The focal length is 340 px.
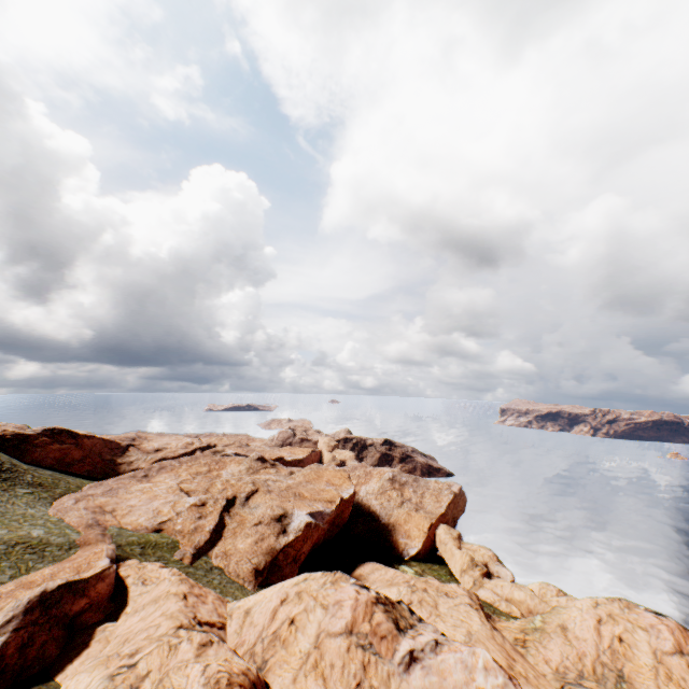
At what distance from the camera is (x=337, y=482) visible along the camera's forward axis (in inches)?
2157

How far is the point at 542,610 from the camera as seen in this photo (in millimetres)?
37531

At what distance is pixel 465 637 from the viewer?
2647cm

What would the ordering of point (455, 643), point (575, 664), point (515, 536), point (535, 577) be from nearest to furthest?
point (455, 643) → point (575, 664) → point (535, 577) → point (515, 536)

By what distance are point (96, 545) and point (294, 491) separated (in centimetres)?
2534

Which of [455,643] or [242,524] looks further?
[242,524]

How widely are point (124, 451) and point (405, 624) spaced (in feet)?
232

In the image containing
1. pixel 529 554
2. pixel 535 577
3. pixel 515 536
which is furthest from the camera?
pixel 515 536

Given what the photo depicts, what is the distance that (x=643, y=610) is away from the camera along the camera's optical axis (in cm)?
2906

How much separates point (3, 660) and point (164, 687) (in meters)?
8.36

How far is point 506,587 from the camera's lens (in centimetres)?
4156

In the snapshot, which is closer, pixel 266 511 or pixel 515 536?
pixel 266 511

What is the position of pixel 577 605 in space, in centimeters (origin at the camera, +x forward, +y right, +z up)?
(3048, 2062, -2310)

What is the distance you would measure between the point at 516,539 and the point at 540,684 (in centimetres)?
4364

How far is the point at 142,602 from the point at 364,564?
25.1 m

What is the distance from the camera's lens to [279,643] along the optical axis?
68.2ft

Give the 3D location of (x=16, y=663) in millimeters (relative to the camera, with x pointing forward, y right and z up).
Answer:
(17484, -16637, -16200)

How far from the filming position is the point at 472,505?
77.8 m

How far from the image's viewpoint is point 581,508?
78.2m

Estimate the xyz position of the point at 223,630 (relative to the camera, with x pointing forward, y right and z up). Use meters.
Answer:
(22.53, -7.92, -18.69)

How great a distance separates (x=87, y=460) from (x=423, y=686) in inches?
2550

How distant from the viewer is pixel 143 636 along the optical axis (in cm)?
1950

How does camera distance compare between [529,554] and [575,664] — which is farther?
[529,554]
